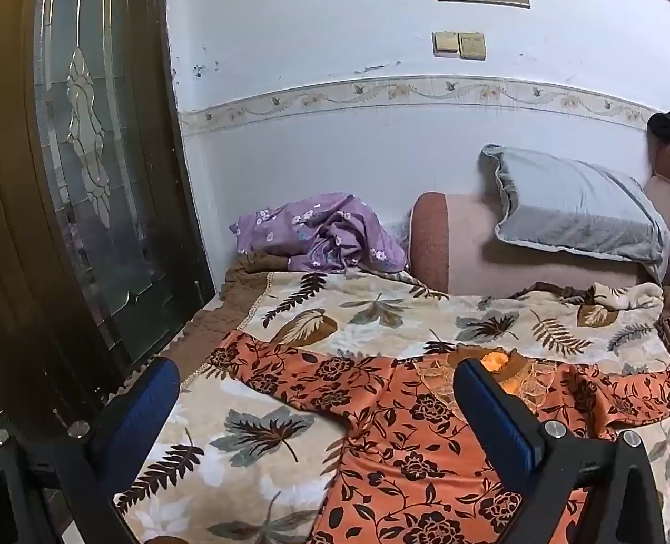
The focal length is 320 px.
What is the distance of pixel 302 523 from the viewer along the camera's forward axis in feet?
1.041

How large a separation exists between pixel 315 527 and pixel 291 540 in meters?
0.035

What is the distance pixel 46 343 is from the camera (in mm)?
589

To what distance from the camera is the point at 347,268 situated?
878mm

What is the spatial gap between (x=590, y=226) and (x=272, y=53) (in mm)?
1132

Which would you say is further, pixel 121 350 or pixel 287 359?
pixel 121 350

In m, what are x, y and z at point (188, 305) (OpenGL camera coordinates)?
(-0.594, -0.138, -1.220)

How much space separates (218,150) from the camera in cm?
115.6

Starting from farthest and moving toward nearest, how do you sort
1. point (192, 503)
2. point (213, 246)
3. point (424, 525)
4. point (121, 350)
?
point (213, 246), point (121, 350), point (192, 503), point (424, 525)

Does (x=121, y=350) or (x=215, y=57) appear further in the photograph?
(x=215, y=57)

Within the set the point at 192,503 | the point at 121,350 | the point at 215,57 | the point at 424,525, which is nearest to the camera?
the point at 424,525

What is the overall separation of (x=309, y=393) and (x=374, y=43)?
3.346 feet

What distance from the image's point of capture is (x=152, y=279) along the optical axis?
1.030 meters

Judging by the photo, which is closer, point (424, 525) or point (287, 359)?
point (424, 525)

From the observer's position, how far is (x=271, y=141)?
109.2 cm

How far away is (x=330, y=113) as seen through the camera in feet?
3.275

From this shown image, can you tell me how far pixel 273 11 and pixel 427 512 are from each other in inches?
54.86

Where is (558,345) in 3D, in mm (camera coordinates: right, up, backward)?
(495, -162, -576)

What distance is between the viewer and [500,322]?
677mm

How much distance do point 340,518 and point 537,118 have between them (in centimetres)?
115.2

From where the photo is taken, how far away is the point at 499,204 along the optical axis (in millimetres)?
877

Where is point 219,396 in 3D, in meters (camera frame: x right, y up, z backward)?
(-0.209, -0.231, -0.536)

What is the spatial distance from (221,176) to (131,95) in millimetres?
500
